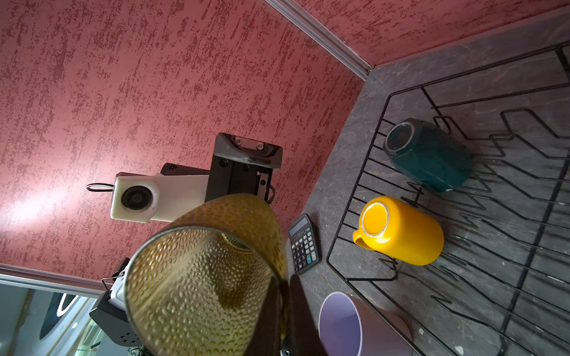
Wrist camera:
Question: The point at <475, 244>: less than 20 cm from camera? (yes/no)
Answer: No.

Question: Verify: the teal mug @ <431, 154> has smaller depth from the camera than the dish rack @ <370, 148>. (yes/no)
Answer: Yes.

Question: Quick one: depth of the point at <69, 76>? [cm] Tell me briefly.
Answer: The point at <69, 76> has a depth from the camera of 51.9 cm.

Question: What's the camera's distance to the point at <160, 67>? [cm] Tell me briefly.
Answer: The camera is separated from the point at <160, 67> by 56.8 cm.

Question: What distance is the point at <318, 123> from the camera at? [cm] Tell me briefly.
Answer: Along the camera's viewing axis, the point at <318, 123> is 75.0 cm out.

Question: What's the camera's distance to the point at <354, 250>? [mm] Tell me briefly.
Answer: From the lens, the point at <354, 250> is about 476 mm away.

